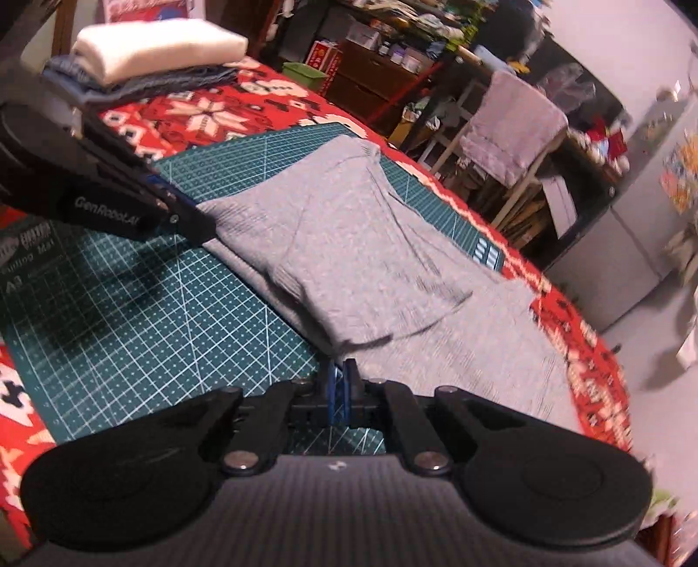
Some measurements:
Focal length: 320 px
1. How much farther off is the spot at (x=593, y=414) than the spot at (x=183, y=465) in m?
0.227 metres behind.
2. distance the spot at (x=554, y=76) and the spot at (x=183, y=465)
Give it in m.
Roughly 1.885 metres in a straight line.
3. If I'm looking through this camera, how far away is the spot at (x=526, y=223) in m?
About 1.445 metres from the camera.
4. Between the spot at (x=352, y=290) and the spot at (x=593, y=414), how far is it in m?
It's about 0.337 metres.
